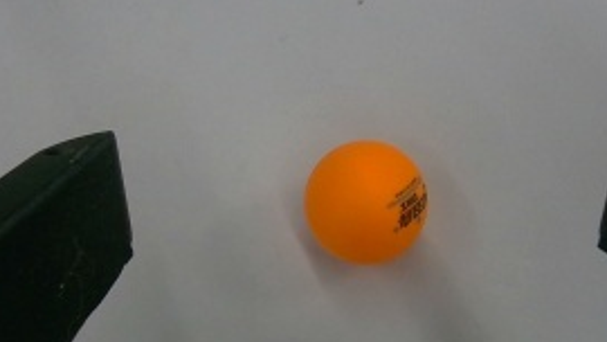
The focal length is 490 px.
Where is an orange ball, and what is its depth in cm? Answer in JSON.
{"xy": [367, 199], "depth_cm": 14.3}
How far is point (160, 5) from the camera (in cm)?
21.6
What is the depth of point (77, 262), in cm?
7.3
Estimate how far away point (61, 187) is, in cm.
7.0
